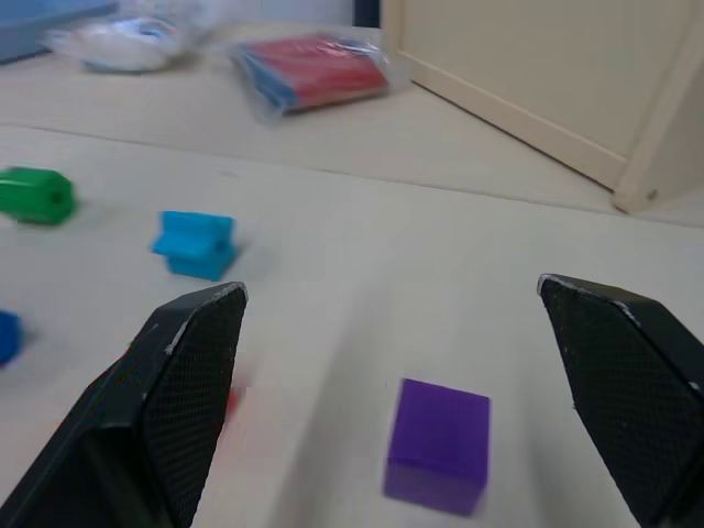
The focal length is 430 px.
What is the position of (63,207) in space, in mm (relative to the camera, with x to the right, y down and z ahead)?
(-166, -31, 245)

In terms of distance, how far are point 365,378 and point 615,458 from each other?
4.01 inches

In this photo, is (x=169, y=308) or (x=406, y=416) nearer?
(x=169, y=308)

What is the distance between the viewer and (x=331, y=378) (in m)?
0.167

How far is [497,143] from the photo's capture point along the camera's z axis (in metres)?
0.339

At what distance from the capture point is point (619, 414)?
0.072 meters

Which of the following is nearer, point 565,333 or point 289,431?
point 565,333

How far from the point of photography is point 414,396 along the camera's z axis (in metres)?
0.131

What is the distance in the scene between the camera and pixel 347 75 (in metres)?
0.378

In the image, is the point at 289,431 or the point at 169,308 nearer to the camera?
the point at 169,308

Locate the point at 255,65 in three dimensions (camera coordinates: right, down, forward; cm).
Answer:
(-8.4, -17.1, 37.7)

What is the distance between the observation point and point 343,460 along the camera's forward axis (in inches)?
5.61

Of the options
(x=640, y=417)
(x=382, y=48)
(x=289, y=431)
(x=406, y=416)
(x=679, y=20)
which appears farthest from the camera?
(x=382, y=48)

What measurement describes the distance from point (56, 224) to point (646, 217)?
353 mm

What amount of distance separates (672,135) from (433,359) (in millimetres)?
197

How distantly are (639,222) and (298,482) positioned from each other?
249 mm

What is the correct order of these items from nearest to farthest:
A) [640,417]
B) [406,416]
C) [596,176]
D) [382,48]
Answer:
[640,417], [406,416], [596,176], [382,48]

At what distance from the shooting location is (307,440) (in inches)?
5.80

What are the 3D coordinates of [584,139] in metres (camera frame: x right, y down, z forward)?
(0.154, -0.080, 0.282)

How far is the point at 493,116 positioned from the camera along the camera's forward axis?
350 millimetres

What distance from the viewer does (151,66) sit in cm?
43.9

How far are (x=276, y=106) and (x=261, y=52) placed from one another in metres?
0.092

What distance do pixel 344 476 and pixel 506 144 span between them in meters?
0.284
